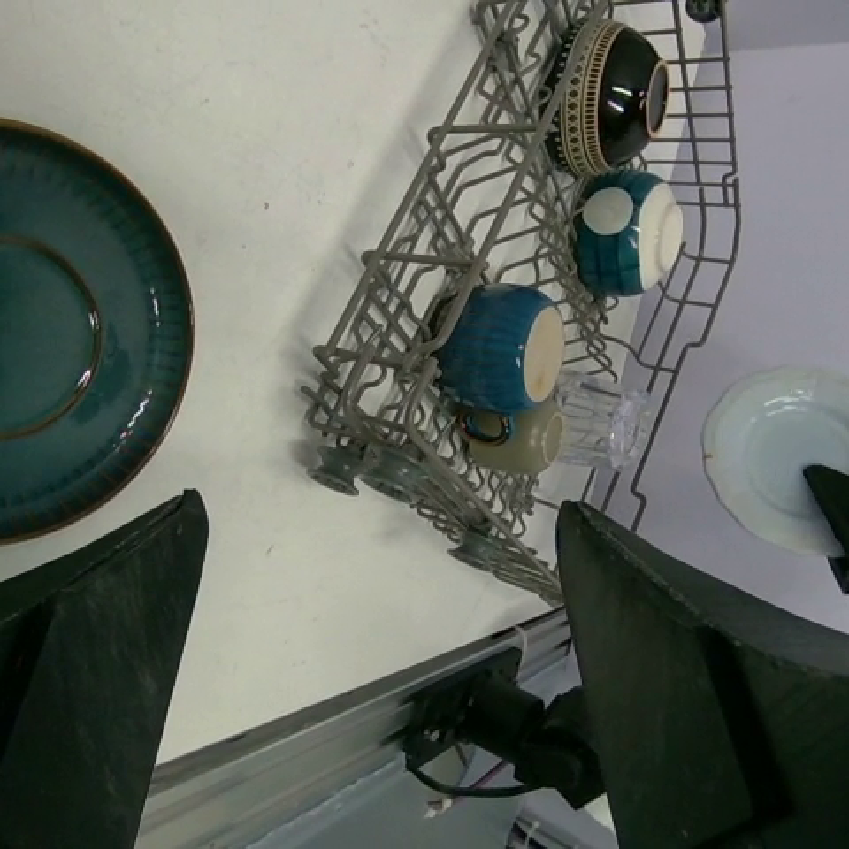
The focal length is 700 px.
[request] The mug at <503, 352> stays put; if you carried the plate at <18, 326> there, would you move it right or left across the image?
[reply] Right.
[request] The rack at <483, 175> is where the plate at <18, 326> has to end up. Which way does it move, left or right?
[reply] Right.
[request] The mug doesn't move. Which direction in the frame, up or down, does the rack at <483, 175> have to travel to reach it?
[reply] Down.
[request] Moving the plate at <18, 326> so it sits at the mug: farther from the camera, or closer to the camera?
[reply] Farther.
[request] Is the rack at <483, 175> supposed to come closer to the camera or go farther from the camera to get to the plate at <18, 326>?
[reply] Closer.
